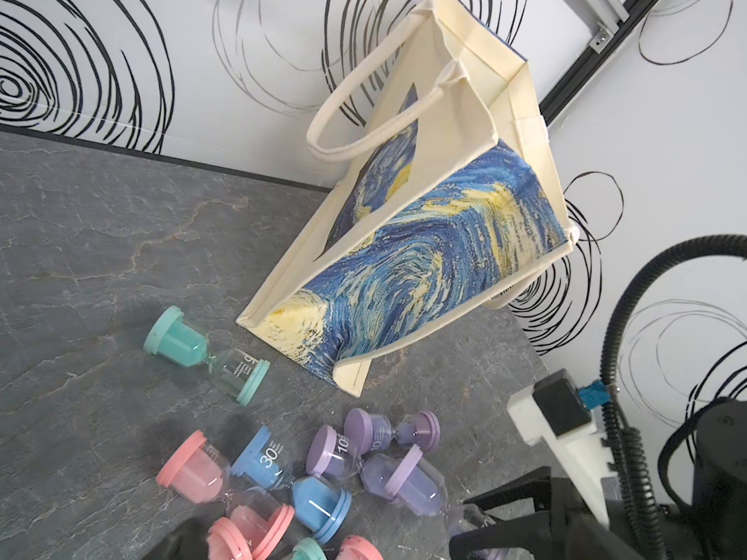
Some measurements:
Tell the distance of the fingers tips to the canvas bag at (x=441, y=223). Report lengths in millimeters.
Answer:
279
